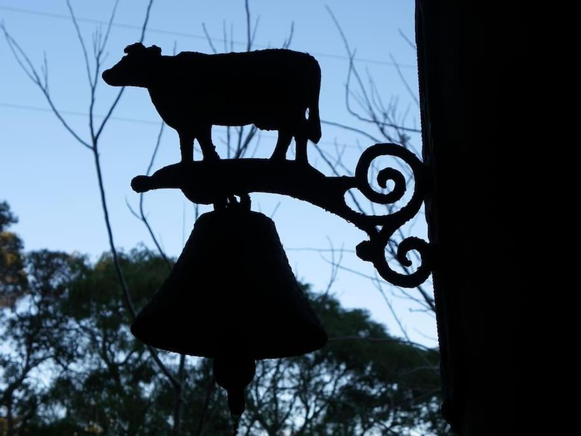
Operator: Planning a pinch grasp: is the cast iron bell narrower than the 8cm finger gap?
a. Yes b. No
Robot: b.
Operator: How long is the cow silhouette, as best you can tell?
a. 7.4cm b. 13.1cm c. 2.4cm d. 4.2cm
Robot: b.
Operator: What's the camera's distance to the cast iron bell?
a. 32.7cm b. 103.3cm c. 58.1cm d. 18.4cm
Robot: c.
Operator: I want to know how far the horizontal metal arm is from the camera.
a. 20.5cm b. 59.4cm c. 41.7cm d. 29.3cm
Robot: b.
